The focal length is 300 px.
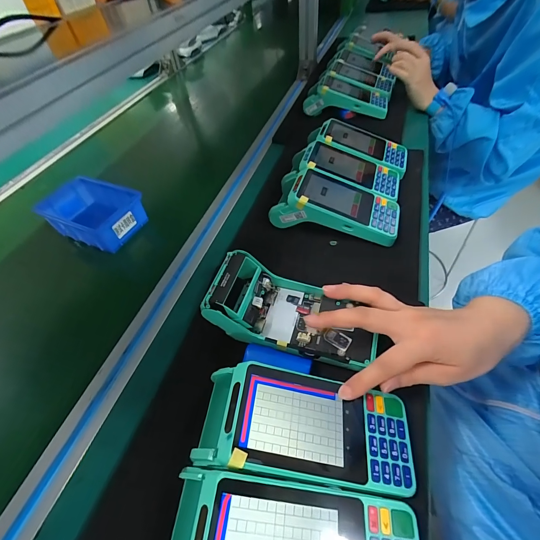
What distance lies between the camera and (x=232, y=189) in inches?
20.31

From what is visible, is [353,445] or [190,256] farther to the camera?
[190,256]

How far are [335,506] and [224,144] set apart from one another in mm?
1409

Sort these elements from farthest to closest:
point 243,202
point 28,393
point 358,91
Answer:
point 28,393 > point 358,91 > point 243,202

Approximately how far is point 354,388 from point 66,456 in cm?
26.8

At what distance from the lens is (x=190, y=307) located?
379mm

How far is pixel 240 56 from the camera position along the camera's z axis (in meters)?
1.092

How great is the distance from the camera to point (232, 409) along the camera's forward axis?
22.5 cm

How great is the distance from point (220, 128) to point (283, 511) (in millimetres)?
1461

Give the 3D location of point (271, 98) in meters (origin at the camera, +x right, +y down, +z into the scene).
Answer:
(0.006, -0.566, 0.980)

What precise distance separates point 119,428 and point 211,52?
115.6cm

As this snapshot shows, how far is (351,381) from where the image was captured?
245mm

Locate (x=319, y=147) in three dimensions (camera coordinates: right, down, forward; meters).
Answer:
(0.074, -0.183, 0.443)

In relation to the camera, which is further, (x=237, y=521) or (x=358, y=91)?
(x=358, y=91)

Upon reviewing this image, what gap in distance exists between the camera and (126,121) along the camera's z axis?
89.5 cm

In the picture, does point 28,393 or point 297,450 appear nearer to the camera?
point 297,450

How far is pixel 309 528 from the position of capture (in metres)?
0.191

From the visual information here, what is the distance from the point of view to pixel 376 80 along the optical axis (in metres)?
0.615

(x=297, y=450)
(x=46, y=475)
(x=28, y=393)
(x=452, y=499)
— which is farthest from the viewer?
(x=28, y=393)

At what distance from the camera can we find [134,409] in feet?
0.963

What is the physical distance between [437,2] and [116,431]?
1230 millimetres

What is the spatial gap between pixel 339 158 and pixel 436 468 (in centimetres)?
43.3

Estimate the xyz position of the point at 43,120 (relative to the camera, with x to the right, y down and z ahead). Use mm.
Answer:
(-572, -378, 749)
